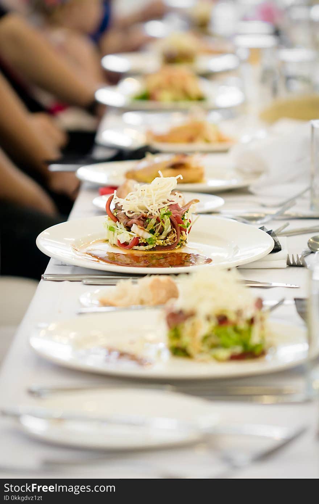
Input: Does the large white ceramic plate at (153, 348) or the white folded napkin at (275, 156) sit farther from the camera?
Output: white folded napkin
Input: Which is at less depth: the spot at pixel (112, 367) or the spot at pixel (10, 314)?
Output: spot at pixel (112, 367)
Input: Find the real distance, not the image one, between the spot at pixel (279, 421) and the white folded napkin at (275, 156). Give it in inches.
Output: 37.8
